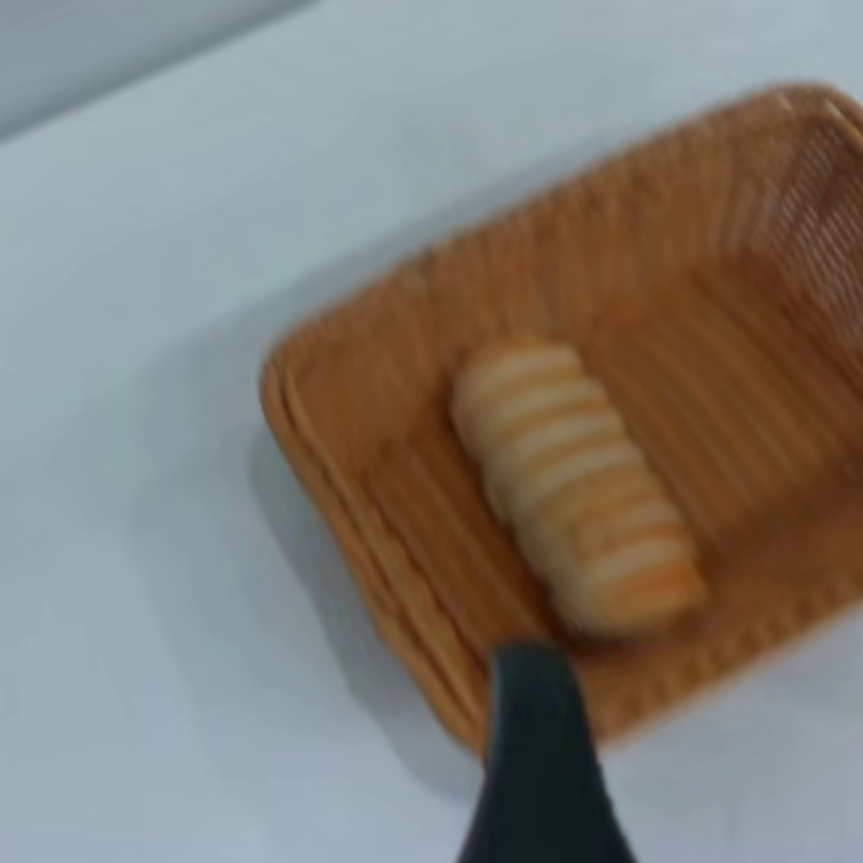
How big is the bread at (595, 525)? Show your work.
Physical size: about 14.1 cm
Edges: (488, 350), (658, 627)
Size in pixels = sqrt((658 - 488)^2 + (627 - 350)^2) = 325 px
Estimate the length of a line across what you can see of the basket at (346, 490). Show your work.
Physical size: about 20.7 cm
Edges: (539, 192), (784, 644)
Size in pixels = sqrt((784 - 539)^2 + (644 - 192)^2) = 514 px
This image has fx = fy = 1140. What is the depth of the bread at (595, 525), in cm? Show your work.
Distance = focal length * physical size / size in pixels = 1140 * 14.1 / 325 = 49.5 cm
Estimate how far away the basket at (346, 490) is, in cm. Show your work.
Distance = focal length * physical size / size in pixels = 1140 * 20.7 / 514 = 45.9 cm
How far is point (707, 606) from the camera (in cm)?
46.4
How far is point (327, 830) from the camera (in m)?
0.456
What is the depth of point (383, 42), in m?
0.626
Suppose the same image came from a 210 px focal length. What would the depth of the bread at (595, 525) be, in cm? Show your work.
Distance = focal length * physical size / size in pixels = 210 * 14.1 / 325 = 9.1 cm
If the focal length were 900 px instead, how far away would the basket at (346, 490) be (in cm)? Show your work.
Distance = focal length * physical size / size in pixels = 900 * 20.7 / 514 = 36.2 cm
